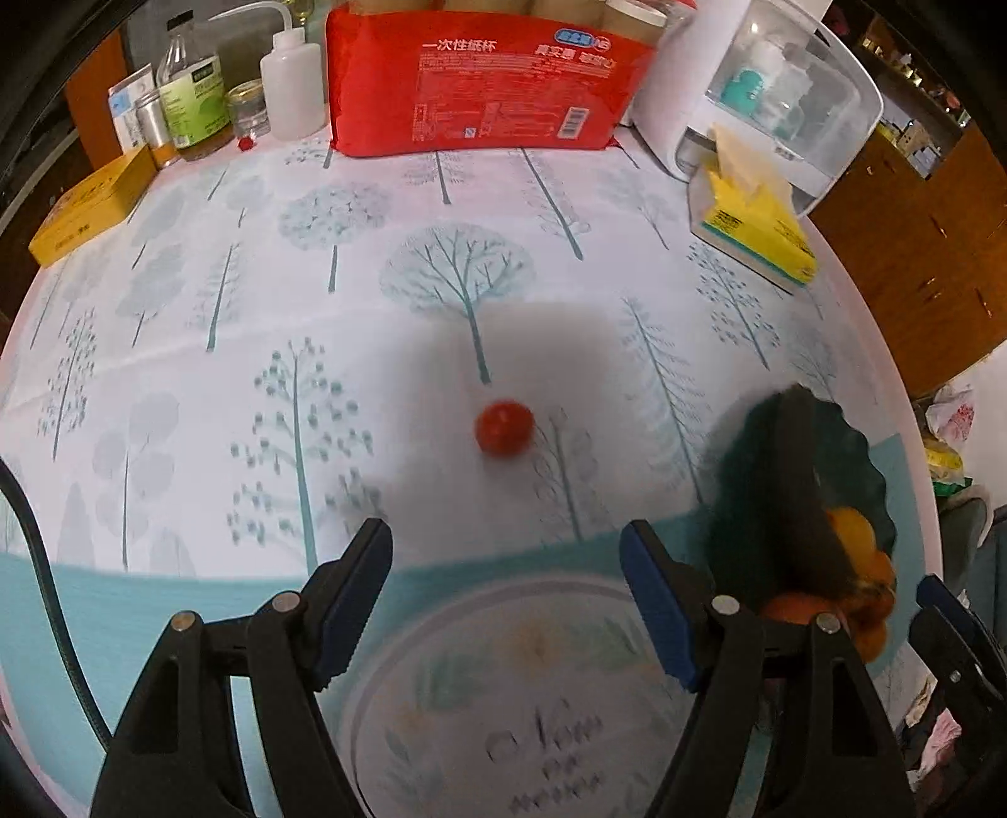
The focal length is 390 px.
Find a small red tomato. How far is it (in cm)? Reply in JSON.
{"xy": [503, 428], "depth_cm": 17.3}
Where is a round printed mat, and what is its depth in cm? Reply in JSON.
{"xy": [503, 693], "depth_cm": 14.9}
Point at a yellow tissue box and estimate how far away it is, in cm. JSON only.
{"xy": [756, 226], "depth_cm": 25.8}
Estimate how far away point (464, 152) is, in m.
0.287
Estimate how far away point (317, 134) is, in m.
0.278
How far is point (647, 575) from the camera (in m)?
0.093
